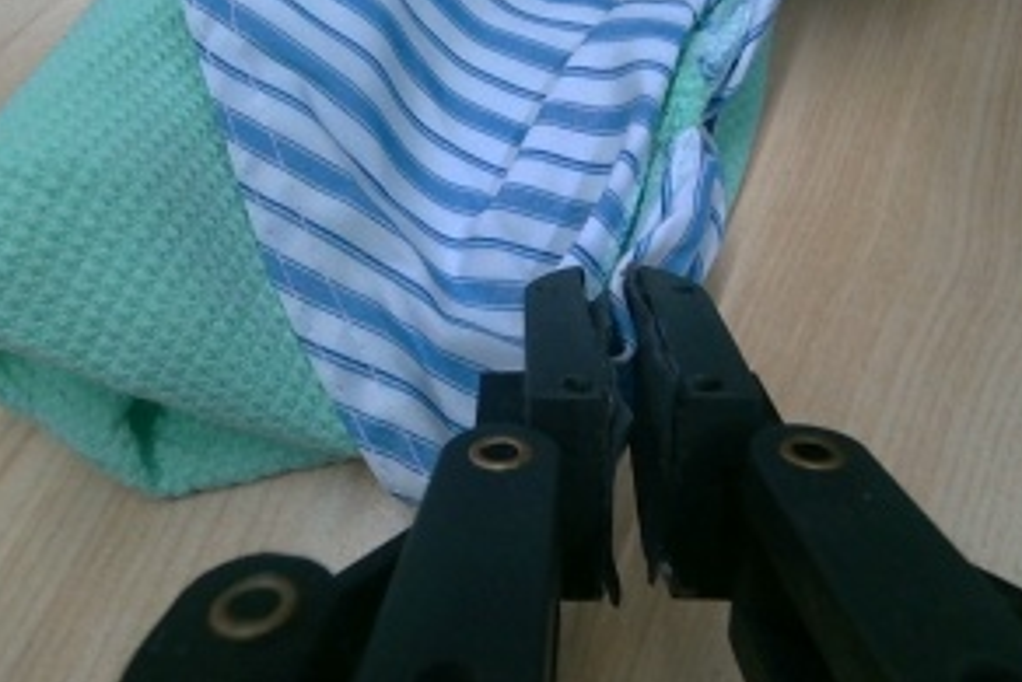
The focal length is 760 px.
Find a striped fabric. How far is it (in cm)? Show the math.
Pixel: (449, 29)
Opposite edges: (259, 251), (767, 25)
Span in pixels = √((767 − 259)² + (251 − 25)²) = 556 px
Physical span ≈ 9.7 cm
Depth = focal length × physical span / span in pixels = 760 × 9.7 / 556 = 13.3 cm
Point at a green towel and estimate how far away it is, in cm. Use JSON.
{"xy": [68, 274], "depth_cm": 10.0}
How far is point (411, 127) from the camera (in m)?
0.125
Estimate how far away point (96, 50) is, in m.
0.113
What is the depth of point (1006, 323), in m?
0.127
